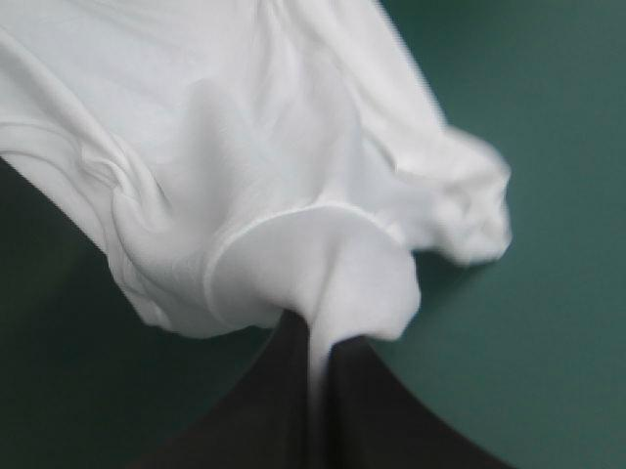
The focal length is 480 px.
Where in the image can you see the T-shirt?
(244,175)

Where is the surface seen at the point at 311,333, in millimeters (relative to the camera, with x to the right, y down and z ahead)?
(0, 26, 101)

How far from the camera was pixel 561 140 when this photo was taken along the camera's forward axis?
388mm

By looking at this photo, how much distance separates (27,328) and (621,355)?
441 mm

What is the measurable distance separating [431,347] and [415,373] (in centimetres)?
2.2

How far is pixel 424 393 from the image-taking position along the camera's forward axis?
0.34 meters

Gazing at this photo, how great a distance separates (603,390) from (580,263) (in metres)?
0.09

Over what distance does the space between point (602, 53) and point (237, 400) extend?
447 mm

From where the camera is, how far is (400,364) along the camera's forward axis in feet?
1.14

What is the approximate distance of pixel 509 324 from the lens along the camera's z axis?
0.35 meters

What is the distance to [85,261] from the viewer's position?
0.40 metres

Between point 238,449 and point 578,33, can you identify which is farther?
point 578,33

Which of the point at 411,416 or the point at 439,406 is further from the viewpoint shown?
the point at 439,406

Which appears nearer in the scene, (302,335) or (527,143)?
(302,335)

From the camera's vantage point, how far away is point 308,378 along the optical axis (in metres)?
0.10

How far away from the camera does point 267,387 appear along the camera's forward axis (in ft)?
0.27

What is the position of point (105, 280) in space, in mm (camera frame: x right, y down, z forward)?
(-166, 56, 391)

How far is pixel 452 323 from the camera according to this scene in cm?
35.3
